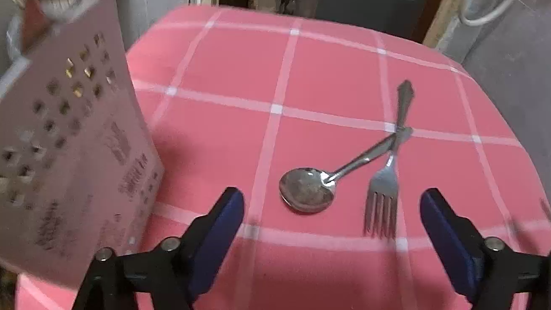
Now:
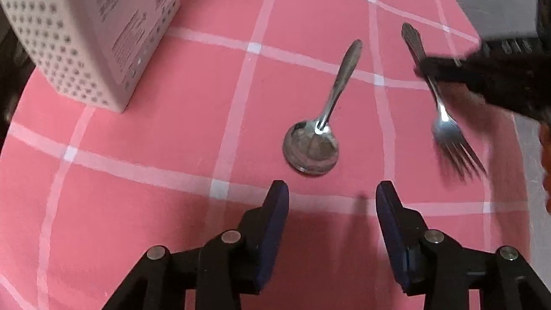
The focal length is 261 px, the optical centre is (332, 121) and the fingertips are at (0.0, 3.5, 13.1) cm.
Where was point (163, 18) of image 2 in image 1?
[144, 199]
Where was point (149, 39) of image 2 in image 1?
[135, 228]
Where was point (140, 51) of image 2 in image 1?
[127, 243]
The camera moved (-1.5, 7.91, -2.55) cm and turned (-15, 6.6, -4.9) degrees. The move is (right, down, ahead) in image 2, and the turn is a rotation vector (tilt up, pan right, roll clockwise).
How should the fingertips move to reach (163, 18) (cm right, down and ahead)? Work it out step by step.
Match in image 1: (144, 199)
Lens distortion: too large to triangulate
Depth ≈ 14.7 cm
Right of the camera ≈ -12.2 cm
Down from the camera ≈ -7.4 cm
From the fingertips = (right, down, depth) - fingertips = (-12.2, -7.4, 14.7) - (0.0, 3.5, 13.1) = (-12.2, -10.9, 1.6) cm
Between the fingers? no
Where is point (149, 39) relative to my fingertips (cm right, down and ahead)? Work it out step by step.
Match in image 1: (135, 228)
Lens distortion: too large to triangulate
Depth ≈ 13.5 cm
Right of the camera ≈ -12.1 cm
Down from the camera ≈ -5.4 cm
From the fingertips = (right, down, depth) - fingertips = (-12.1, -5.4, 13.5) - (0.0, 3.5, 13.1) = (-12.1, -8.9, 0.4) cm
Between the fingers? no
